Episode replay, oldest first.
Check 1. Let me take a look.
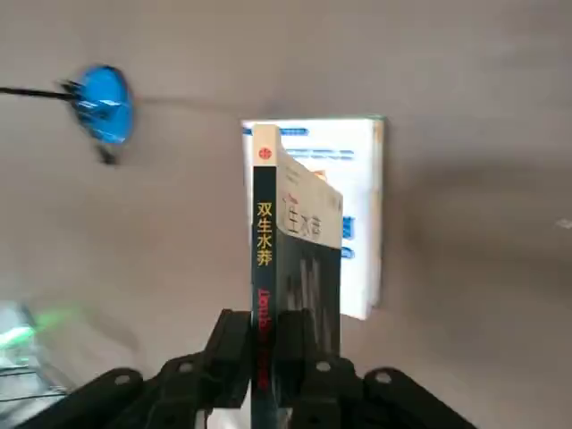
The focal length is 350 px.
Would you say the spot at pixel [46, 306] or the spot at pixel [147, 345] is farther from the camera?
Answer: the spot at pixel [46, 306]
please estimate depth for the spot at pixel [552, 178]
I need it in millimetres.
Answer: ~336 millimetres
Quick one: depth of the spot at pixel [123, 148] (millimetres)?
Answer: ~662 millimetres
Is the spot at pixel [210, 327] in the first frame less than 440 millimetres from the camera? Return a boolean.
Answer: false
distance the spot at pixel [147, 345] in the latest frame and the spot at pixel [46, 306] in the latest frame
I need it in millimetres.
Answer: ~477 millimetres
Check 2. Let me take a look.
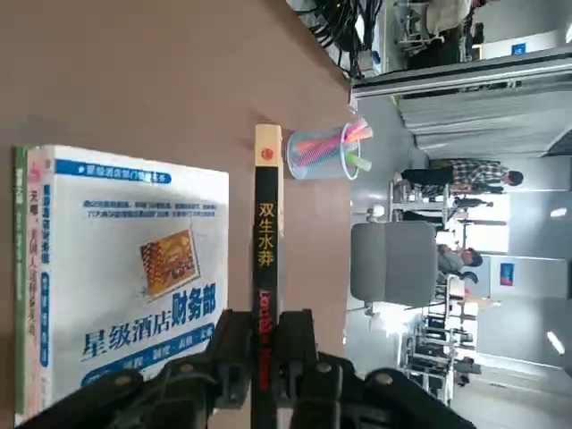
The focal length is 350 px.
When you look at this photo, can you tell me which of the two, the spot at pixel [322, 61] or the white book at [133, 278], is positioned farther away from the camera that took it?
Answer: the spot at pixel [322, 61]
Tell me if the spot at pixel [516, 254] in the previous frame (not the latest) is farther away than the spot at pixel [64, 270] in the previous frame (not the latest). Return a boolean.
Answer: false
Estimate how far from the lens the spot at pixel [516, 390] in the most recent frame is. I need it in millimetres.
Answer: ~5685 millimetres
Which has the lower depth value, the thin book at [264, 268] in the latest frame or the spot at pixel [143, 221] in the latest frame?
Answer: the thin book at [264, 268] in the latest frame
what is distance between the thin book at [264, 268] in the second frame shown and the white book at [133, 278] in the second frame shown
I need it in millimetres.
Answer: ~170 millimetres
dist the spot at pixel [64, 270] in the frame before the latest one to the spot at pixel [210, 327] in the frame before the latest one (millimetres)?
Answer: ~531 millimetres
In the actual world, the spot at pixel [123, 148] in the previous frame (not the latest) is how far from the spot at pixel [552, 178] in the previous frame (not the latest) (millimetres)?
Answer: ~671 millimetres
